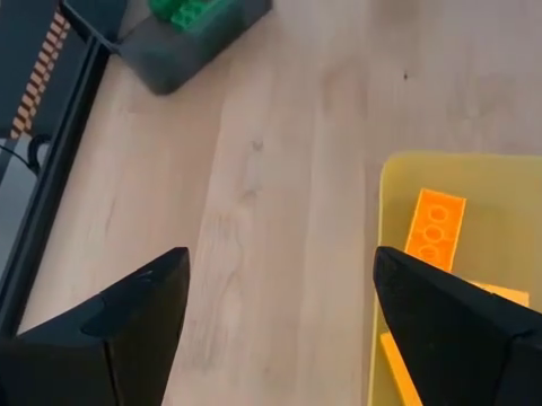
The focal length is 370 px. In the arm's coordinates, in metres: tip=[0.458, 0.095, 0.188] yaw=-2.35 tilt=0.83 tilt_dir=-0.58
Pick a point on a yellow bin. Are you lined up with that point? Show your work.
Yellow bin: pixel (532, 241)
Spot straight below the gripper: (315, 339)
Gap right in the image ~ 0.159 m
Gap up in the image ~ 0.061 m
Image right, in the arm's axes = (cos(yaw), sin(yaw)) = (cos(-2.35), sin(-2.35)) = (-0.703, -0.711)
Image up, in the arm's axes = (-sin(yaw), cos(yaw)) = (0.711, -0.703)
Move = gap right * image right + gap up * image up = 0.159 * (-0.703, -0.711) + 0.061 * (0.711, -0.703) = (-0.068, -0.156) m
Goal = tip + move = (0.458, 0.095) + (-0.068, -0.156) = (0.390, -0.061) m
Distance to move = sqrt((-0.068)**2 + (-0.156)**2) = 0.170 m
Lined up (within 0.02 m)? 0.170 >= 0.02, so no
